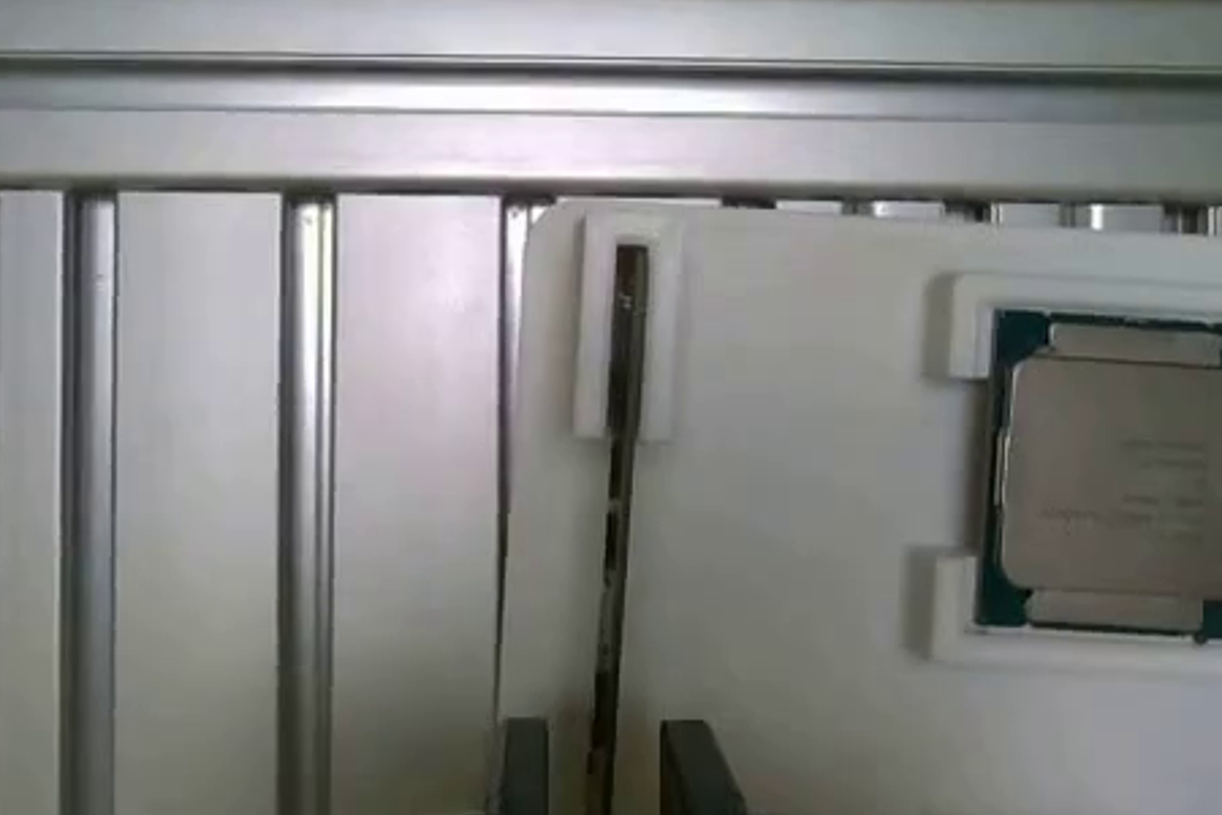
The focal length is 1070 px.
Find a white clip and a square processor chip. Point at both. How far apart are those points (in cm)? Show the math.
White clip: at (612, 229), depth ≈ 16.3 cm
Square processor chip: at (1131, 419), depth ≈ 17.2 cm
Gap in the image plane ≈ 9.0 cm
Depth gap = 17.2 - 16.3 = 0.9 cm
Straight-line distance = sqrt(gap in the image plane^2 + depth gap^2) = sqrt(9.0^2 + 0.9^2) = 9.0 cm
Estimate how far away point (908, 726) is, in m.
0.183
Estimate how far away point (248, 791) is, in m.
0.190
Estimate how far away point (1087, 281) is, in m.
0.178
